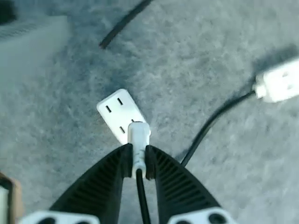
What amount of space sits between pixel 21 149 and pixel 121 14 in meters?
0.161

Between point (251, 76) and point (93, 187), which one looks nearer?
point (93, 187)

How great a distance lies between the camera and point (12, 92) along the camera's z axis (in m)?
0.201

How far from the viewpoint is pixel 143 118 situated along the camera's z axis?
190 millimetres

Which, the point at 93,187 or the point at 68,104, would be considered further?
the point at 68,104

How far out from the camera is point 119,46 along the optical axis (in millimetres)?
199

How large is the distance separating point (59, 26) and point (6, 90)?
79 mm

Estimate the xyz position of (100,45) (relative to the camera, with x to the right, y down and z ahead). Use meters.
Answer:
(-0.051, -0.062, 0.198)

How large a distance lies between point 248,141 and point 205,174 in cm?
5.3

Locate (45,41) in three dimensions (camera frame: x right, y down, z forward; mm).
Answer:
(-103, -66, 199)

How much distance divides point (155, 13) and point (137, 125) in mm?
115

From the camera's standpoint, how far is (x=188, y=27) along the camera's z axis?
0.198 meters

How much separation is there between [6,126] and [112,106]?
0.108m

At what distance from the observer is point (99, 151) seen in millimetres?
203

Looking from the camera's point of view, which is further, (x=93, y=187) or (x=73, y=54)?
(x=73, y=54)

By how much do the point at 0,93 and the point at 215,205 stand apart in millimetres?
216

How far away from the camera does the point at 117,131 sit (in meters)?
0.189

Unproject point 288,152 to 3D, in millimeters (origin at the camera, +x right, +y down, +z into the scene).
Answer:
(130, 39, 205)

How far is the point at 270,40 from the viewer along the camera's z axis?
20.1cm

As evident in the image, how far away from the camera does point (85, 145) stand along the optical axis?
0.202 metres

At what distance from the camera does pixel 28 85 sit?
20.1 cm
